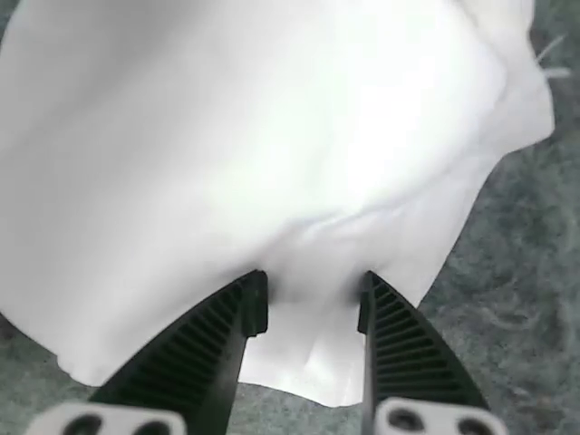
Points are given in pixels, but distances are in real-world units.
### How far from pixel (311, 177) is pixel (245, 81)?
3.1 centimetres

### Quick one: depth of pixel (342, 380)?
15.0 centimetres

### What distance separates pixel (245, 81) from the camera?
10.7 centimetres

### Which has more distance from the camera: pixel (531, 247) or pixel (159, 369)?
Pixel (531, 247)

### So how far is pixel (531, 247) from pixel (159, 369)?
11.7 centimetres

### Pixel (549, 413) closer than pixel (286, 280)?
No

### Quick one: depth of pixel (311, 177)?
11.5 centimetres

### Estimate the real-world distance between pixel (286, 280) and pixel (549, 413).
12.1 centimetres

